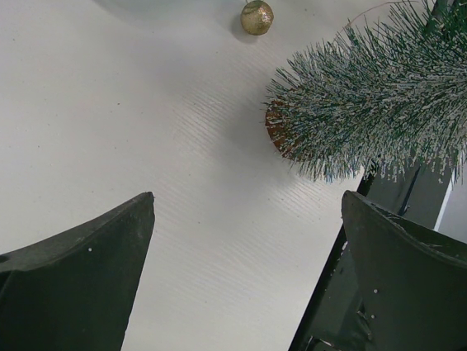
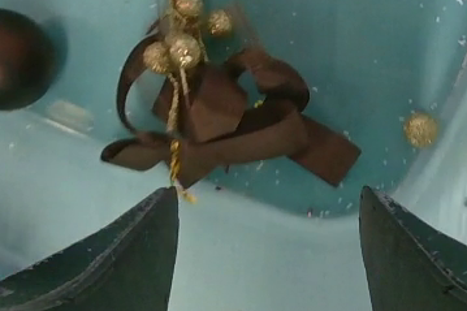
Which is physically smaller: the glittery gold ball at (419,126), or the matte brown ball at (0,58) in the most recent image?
The glittery gold ball.
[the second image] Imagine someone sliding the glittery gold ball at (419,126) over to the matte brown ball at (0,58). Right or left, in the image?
Left.
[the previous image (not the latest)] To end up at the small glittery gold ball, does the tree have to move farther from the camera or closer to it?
Farther.
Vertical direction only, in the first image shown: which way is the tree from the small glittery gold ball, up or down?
Down.
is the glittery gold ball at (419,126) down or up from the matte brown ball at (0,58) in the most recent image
Down.
